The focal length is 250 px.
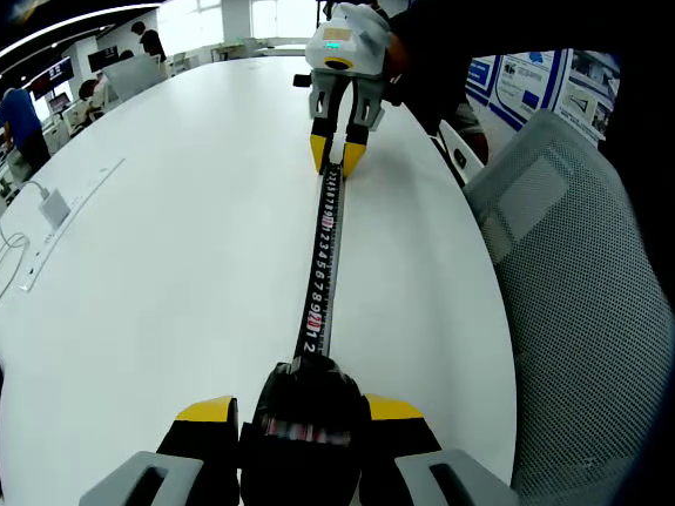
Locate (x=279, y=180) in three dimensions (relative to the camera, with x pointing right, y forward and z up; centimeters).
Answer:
(-6.7, 28.5, 8.8)

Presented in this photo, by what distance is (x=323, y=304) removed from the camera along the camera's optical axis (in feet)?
0.606

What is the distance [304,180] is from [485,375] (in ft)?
0.921

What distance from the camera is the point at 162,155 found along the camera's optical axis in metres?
0.317

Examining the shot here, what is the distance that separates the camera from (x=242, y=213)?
0.797 ft

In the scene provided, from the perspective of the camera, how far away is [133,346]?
138 mm

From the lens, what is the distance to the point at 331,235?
0.753ft

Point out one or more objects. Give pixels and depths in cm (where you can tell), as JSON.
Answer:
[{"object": "grey mesh chair", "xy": [571, 297]}, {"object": "black tape measure case", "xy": [301, 432], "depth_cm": 7.0}]

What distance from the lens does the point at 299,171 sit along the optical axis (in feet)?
0.986

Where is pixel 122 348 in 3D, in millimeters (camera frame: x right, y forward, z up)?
(-173, 135, -73)

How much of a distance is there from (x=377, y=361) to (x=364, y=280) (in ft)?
0.229

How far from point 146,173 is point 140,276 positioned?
0.209 m

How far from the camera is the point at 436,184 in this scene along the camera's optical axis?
0.332 meters

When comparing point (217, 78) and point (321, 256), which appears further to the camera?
point (217, 78)

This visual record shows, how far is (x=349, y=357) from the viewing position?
6.57 inches

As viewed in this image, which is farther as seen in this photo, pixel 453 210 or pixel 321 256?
pixel 453 210

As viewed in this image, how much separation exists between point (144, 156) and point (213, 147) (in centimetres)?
13.9

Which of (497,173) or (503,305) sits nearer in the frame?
(503,305)
